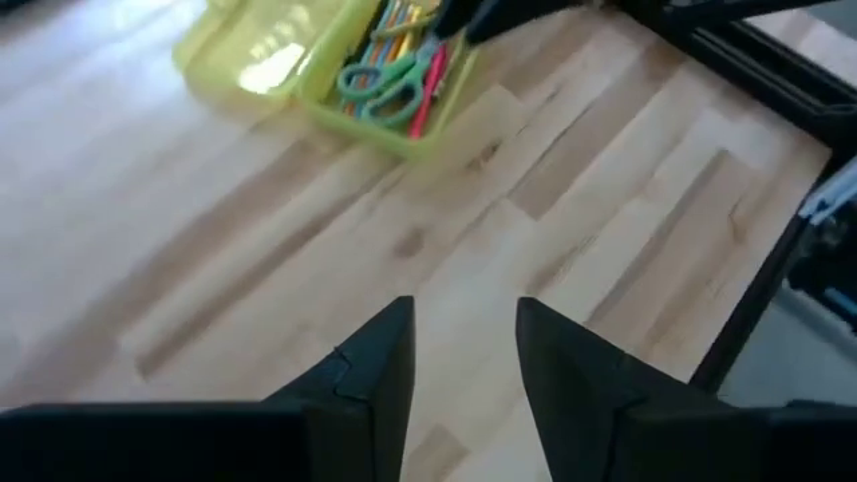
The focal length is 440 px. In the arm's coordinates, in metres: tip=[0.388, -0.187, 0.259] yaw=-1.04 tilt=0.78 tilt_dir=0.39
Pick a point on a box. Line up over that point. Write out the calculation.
Box: at (322, 91)
Going straight down, the gripper lands at: (400, 400)
Gap right in the picture ≈ -0.089 m
Gap up in the picture ≈ 0.287 m
Picture right, in the arm's axes = (cos(yaw), sin(yaw)) = (cos(-1.04), sin(-1.04)) = (0.506, -0.862)
Picture up, in the arm's axes = (-sin(yaw), cos(yaw)) = (0.862, 0.506)
Move = gap right × picture right + gap up × picture up = -0.089 × (0.506, -0.862) + 0.287 × (0.862, 0.506) = (0.202, 0.222) m
New position = tip + move = (0.388, -0.187) + (0.202, 0.222) = (0.590, 0.035) m
Length of the move = √(0.202² + 0.222²) = 0.300 m
Lined up before moving (within 0.02 m)? 0.300 ≥ 0.02, so no
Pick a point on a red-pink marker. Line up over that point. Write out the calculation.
Red-pink marker: at (430, 85)
Going straight down, the gripper lands at: (400, 400)
Gap right in the picture ≈ 0.018 m
Gap up in the picture ≈ 0.297 m
Picture right, in the arm's axes = (cos(yaw), sin(yaw)) = (cos(-1.04), sin(-1.04)) = (0.506, -0.862)
Picture up, in the arm's axes = (-sin(yaw), cos(yaw)) = (0.862, 0.506)
Move = gap right × picture right + gap up × picture up = 0.018 × (0.506, -0.862) + 0.297 × (0.862, 0.506) = (0.265, 0.135) m
New position = tip + move = (0.388, -0.187) + (0.265, 0.135) = (0.653, -0.052) m
Length of the move = √(0.265² + 0.135²) = 0.297 m
Lined up before moving (within 0.02 m)? 0.297 ≥ 0.02, so no
